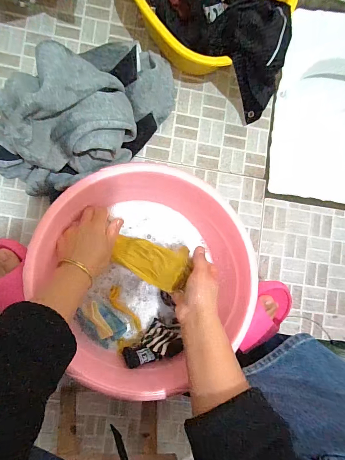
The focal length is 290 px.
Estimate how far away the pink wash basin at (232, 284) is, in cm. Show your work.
Edges: (140, 163), (140, 402)
True span ~ 39.1 cm
Span in pixels = 402 - 163 = 239 px
Distance = focal length * true span / span in pixels = 290 * 39.1 / 239 = 47.4 cm
